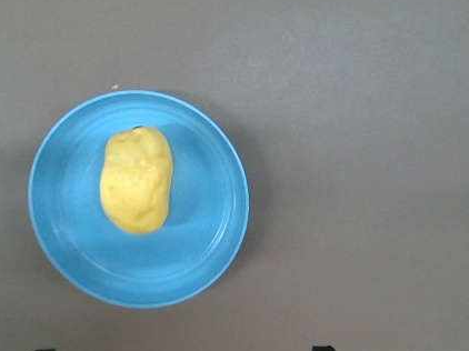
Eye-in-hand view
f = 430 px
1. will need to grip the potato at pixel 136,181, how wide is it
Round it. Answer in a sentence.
The real-world width of the potato at pixel 136,181 is close to 6 cm.
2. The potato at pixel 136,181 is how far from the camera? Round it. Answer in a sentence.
The potato at pixel 136,181 appears at a camera distance of 35 cm.
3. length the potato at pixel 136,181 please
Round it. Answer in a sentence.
Along its longest axis, the potato at pixel 136,181 measures 9 cm.
